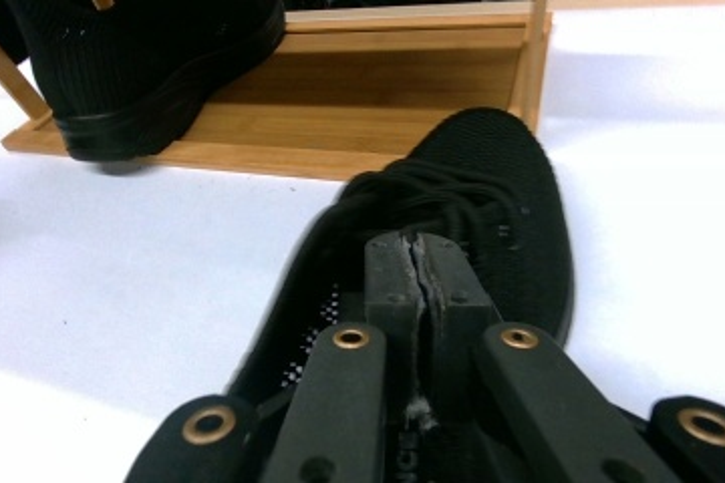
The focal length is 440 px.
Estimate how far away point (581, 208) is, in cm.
24.5
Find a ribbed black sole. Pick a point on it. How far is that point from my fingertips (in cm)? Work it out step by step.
Where the fingertips would meet: pixel (404, 266), depth ≈ 11.2 cm
Ribbed black sole: pixel (131, 133), depth ≈ 32.0 cm
Ahead = object depth - fingertip depth = 32.0 - 11.2 = 20.8 cm
Right of the fingertips ≈ -18.3 cm
Down from the fingertips ≈ -8.5 cm
Distance = sqrt(ahead^2 + right^2 + down^2) = sqrt(20.8^2 + (-18.3)^2 + (-8.5)^2) = 29.0 cm
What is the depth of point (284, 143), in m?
0.328
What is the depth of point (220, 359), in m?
0.222
